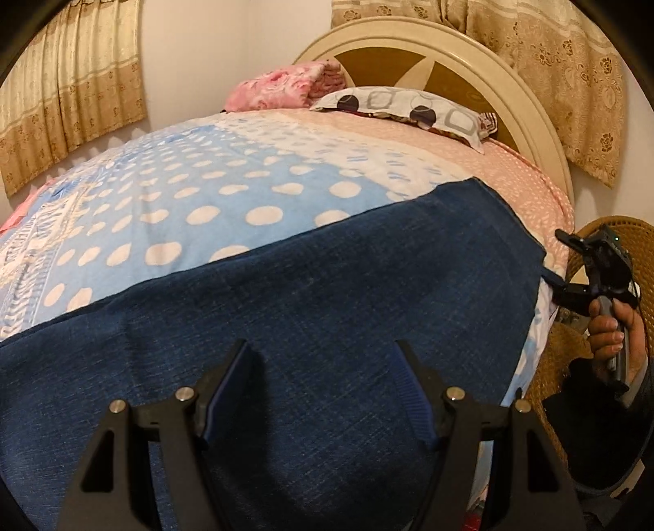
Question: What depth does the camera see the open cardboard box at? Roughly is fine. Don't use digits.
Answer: No open cardboard box in view

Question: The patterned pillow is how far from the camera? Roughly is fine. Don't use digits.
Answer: Sixty centimetres

